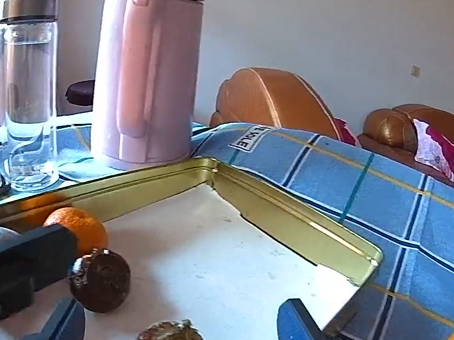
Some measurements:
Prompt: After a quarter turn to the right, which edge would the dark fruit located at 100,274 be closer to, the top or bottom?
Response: top

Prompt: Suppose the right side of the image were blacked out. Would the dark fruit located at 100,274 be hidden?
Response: no

